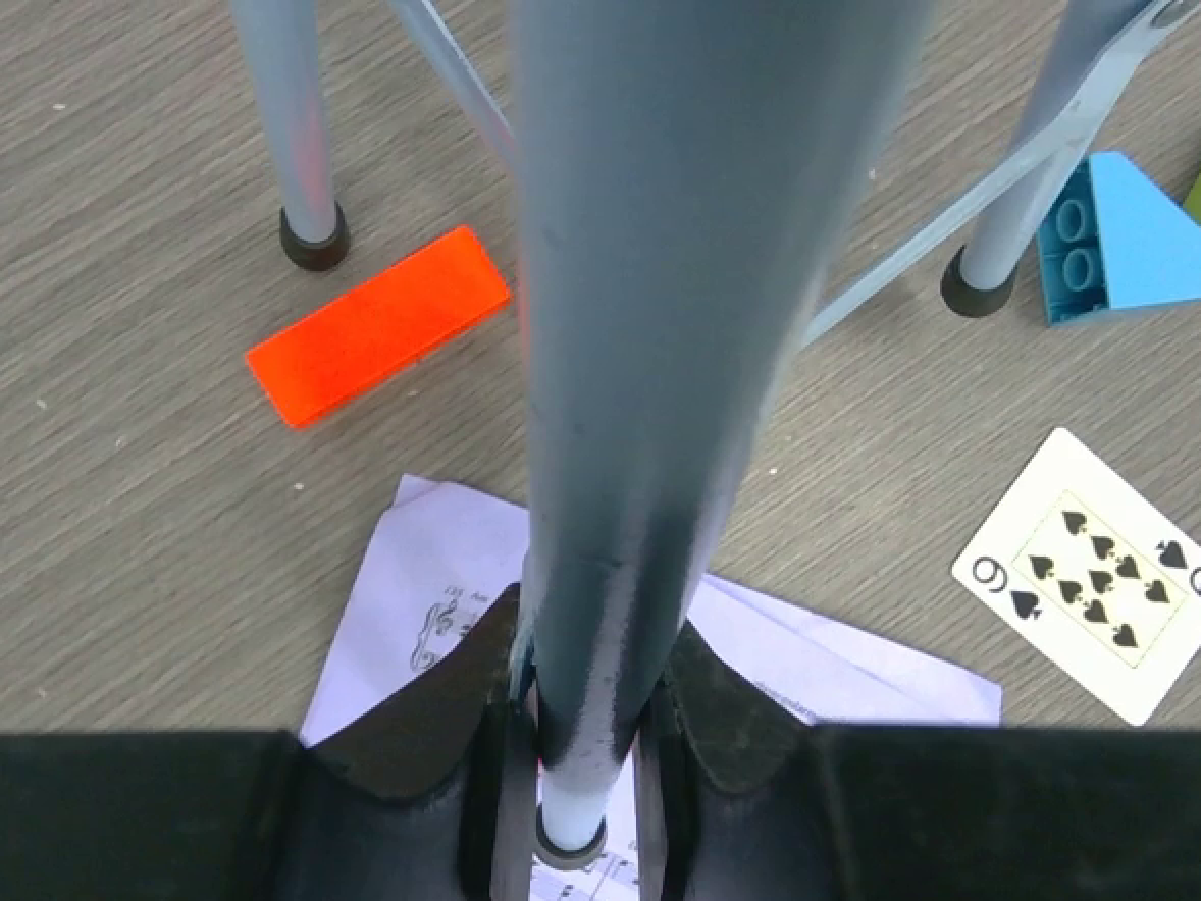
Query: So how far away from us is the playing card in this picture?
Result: 29.6 cm
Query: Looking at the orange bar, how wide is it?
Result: 2.8 cm
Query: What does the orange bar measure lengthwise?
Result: 7.6 cm
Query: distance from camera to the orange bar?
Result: 26.4 cm
